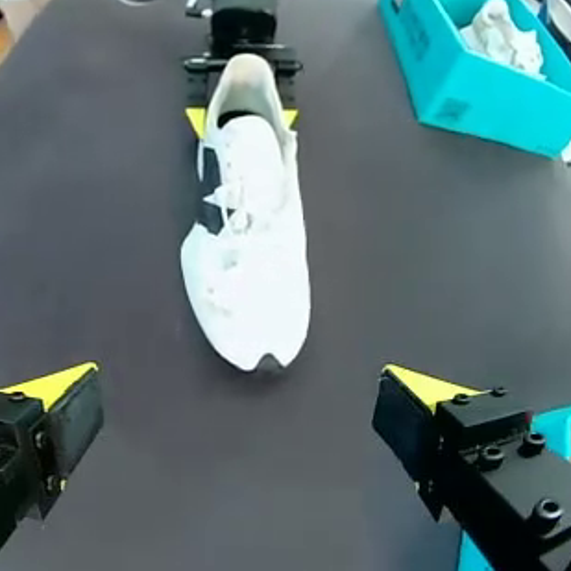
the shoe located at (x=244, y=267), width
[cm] 9.1 cm wide.
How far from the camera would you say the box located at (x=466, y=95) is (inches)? I'd say 17.2 in.
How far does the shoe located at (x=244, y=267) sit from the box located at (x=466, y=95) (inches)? Best guess: 15.3 in.
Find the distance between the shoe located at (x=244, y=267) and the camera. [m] 0.302 m, roughly.
